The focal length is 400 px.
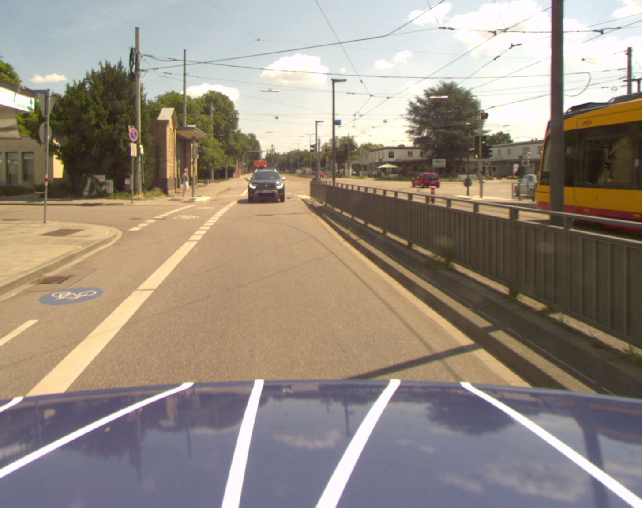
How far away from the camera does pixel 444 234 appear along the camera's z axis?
5.96 m

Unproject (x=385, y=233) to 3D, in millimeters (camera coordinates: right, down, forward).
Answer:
(1217, -442, 8491)

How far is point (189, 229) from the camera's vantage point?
36.0ft

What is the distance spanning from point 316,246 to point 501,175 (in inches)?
2908

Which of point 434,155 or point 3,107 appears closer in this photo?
point 3,107

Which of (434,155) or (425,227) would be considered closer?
(425,227)

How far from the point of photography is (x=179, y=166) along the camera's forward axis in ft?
85.4

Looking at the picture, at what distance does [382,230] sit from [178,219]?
23.7ft

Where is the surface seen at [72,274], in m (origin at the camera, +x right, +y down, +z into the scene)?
(-4.26, 0.38, 6.45)

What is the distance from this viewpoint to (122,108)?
18126 mm

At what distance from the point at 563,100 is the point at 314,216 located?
33.1ft

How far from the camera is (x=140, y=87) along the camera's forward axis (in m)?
19.7

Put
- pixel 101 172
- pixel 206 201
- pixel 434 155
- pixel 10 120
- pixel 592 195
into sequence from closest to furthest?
pixel 10 120 < pixel 592 195 < pixel 101 172 < pixel 206 201 < pixel 434 155

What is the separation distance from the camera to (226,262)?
7346 mm

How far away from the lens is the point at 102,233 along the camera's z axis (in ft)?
32.4

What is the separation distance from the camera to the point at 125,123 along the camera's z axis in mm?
18094

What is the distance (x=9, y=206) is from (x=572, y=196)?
20.8 meters

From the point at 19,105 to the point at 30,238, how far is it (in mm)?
3524

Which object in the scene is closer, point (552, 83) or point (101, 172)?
point (552, 83)

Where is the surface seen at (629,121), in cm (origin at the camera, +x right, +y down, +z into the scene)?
(711, -318, 1026)

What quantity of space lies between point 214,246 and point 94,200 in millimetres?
12812

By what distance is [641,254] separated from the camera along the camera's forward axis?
9371 millimetres

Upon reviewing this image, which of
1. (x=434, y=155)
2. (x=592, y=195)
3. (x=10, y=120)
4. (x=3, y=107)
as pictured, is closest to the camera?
(x=3, y=107)
